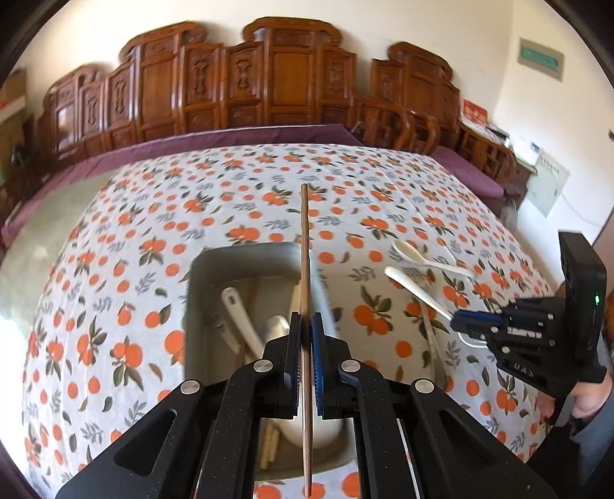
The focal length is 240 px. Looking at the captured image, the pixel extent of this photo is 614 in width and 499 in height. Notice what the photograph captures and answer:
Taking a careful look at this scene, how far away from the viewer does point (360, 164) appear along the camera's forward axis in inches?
21.10

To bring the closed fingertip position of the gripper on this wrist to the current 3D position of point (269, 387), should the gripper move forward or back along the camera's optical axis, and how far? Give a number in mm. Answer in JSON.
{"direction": "back", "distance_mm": 58}

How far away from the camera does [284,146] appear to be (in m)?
0.572

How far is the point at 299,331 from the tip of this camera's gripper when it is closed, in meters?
0.026

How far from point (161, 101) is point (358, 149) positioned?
1056mm

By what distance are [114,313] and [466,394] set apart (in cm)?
42.5

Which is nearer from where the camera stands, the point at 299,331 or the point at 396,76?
the point at 299,331

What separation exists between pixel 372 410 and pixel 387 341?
0.640 ft

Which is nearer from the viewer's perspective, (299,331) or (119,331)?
(299,331)

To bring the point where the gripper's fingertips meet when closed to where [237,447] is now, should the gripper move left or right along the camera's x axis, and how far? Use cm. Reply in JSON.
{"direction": "left", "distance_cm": 1.7}

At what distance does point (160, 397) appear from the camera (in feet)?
0.541

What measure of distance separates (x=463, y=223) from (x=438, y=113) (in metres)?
1.261

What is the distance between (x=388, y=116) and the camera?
0.781 meters

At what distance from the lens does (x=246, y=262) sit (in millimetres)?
251

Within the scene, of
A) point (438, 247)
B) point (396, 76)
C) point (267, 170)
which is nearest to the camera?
point (438, 247)

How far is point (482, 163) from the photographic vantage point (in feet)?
3.479

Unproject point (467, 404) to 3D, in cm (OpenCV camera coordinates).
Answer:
(18.0, 15.9, 18.0)

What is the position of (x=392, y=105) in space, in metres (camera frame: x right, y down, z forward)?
(0.330, -0.602, 0.725)

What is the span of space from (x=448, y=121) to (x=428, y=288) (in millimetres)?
1547

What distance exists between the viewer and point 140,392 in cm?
16.3

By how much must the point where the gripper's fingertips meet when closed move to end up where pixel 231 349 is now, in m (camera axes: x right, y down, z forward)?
(-0.074, 0.052, 0.081)

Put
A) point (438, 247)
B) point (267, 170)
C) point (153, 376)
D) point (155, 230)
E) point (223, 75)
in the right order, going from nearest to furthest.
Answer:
1. point (153, 376)
2. point (155, 230)
3. point (438, 247)
4. point (267, 170)
5. point (223, 75)

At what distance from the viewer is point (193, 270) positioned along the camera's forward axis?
0.209 m

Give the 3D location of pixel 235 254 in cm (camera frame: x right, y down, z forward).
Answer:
(-7.5, -0.7, 23.8)

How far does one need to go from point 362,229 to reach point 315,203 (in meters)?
0.094

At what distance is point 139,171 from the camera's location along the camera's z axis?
17.87 inches

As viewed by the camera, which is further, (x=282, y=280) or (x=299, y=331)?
(x=282, y=280)
